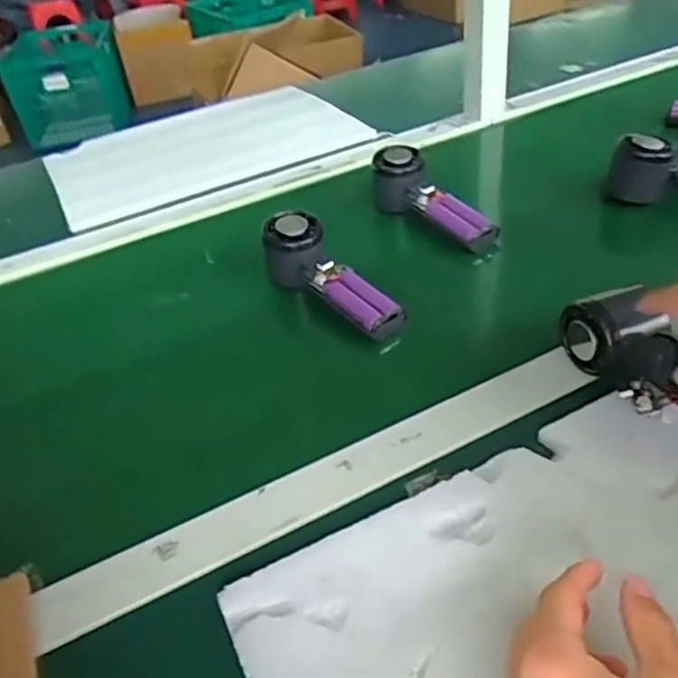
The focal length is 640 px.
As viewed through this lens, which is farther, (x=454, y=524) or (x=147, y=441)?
(x=147, y=441)

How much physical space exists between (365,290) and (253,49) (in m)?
0.780

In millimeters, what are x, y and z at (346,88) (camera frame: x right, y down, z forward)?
(15, -480, 1221)

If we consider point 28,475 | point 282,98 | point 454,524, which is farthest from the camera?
point 282,98

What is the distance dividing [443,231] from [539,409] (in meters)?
0.239

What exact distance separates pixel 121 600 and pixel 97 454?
283 millimetres

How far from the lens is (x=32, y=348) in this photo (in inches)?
25.11

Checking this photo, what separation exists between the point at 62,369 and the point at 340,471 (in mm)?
348

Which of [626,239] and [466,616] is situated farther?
[626,239]

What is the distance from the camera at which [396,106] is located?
1220mm

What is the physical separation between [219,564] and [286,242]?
0.295 m

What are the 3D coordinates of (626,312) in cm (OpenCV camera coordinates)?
(19.7, -1.8, 43.7)

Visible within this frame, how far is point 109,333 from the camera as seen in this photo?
25.07 inches

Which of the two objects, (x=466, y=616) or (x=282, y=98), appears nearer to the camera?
(x=466, y=616)

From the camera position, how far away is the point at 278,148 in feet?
2.812

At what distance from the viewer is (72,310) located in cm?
65.0

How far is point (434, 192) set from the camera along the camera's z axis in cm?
65.2

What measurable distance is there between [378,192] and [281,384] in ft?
0.757

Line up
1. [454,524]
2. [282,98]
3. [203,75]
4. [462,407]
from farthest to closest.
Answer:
[203,75], [282,98], [462,407], [454,524]

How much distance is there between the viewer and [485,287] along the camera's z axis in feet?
2.250

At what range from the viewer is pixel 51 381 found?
2.060ft

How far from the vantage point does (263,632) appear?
33.3 centimetres

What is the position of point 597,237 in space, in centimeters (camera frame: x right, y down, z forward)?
(26.5, -10.5, 65.6)
